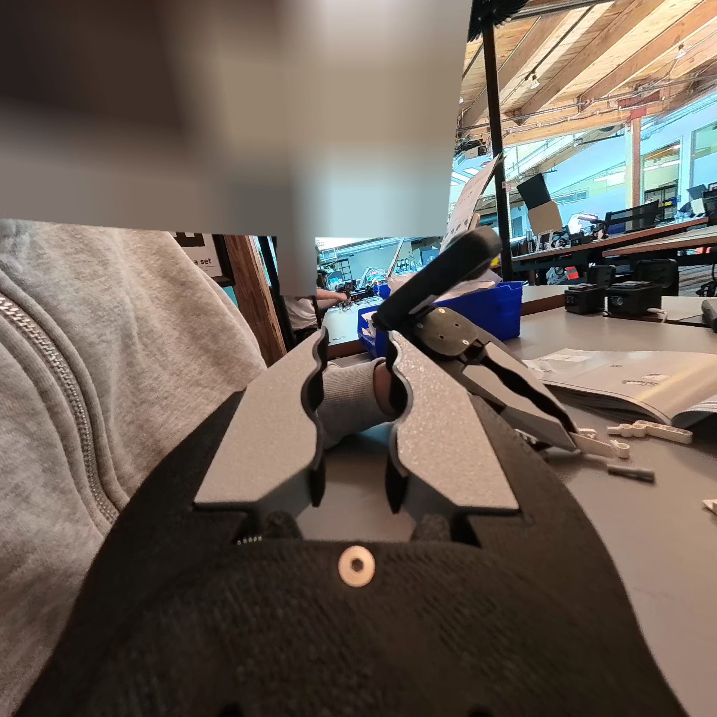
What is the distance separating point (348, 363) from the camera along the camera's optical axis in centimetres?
65.6

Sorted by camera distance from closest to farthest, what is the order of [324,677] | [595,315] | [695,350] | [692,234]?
[324,677] < [695,350] < [595,315] < [692,234]

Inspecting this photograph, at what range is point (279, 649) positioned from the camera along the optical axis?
0.135 ft

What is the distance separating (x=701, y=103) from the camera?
4.699 m

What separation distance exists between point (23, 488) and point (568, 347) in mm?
580

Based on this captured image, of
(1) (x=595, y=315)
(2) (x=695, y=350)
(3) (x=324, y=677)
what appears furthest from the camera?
(1) (x=595, y=315)

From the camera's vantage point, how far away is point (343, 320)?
1.239m

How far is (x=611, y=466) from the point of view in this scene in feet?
0.700

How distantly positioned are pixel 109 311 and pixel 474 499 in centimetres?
26.2

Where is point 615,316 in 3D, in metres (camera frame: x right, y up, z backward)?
(0.484, 0.078, -0.565)

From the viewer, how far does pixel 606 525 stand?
0.571 feet

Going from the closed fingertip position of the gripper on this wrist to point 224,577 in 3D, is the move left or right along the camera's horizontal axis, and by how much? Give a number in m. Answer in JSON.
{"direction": "left", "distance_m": 0.022}

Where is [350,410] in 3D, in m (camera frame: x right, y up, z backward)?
(-0.008, -0.058, -0.331)

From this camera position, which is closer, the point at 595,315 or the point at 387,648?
the point at 387,648

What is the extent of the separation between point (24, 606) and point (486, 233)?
0.966ft

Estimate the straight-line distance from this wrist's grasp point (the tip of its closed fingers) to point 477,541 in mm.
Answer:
109

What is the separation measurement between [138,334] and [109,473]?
118 millimetres

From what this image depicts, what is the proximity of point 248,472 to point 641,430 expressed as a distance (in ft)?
0.987

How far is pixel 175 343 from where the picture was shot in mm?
279

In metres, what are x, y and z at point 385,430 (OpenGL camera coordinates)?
(0.032, -0.083, -0.347)

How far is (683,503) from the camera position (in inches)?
6.96

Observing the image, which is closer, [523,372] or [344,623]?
[344,623]

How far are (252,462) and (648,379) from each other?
36.0cm

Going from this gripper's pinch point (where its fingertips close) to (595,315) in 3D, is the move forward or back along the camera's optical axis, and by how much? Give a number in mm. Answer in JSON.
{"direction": "forward", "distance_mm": 452}

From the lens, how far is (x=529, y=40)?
3.799m

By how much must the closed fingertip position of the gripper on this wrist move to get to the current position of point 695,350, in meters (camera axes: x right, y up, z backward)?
(0.408, -0.005, -0.212)

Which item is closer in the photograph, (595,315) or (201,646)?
(201,646)
